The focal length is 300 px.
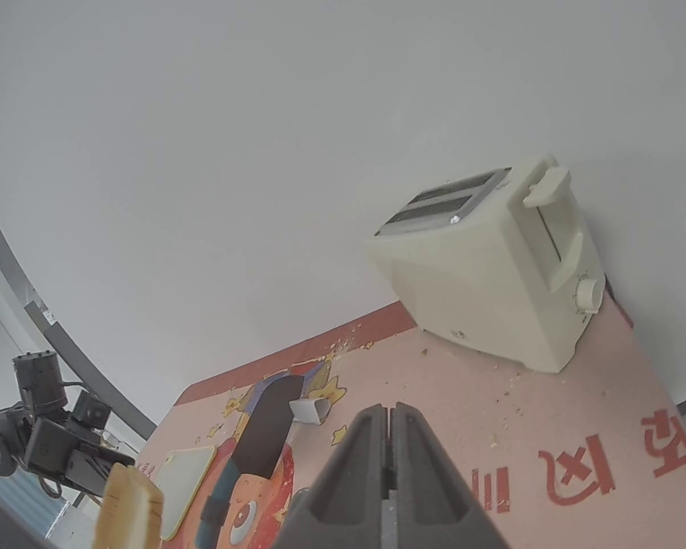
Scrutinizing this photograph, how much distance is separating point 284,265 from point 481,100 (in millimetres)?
439

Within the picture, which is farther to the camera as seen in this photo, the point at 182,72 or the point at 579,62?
the point at 182,72

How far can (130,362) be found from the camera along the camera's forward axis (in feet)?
3.84

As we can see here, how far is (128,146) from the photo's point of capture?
1.825ft

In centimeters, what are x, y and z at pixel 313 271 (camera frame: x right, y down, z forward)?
(-5.6, -0.6, 55.9)

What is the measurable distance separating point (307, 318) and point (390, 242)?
369mm

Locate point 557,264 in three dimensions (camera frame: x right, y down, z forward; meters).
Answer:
(0.176, -0.007, 0.205)

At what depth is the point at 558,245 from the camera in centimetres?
20.6

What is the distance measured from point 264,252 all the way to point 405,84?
0.39 m

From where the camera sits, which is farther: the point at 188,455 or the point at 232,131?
the point at 188,455

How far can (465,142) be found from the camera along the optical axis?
356 mm

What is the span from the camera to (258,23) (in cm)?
35.4

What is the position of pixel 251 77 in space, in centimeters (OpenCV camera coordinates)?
(-15.3, -30.3, 40.5)

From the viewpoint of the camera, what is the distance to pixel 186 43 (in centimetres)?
40.0

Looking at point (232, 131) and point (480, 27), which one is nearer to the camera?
point (480, 27)

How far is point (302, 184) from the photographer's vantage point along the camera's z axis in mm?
474

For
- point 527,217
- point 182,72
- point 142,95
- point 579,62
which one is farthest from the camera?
point 142,95

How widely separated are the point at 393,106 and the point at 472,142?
120 mm

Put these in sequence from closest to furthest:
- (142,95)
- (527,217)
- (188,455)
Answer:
(527,217) < (142,95) < (188,455)

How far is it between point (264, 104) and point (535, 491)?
565 millimetres

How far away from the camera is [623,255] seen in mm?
341

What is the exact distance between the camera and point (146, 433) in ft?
8.26

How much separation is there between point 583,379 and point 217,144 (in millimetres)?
609
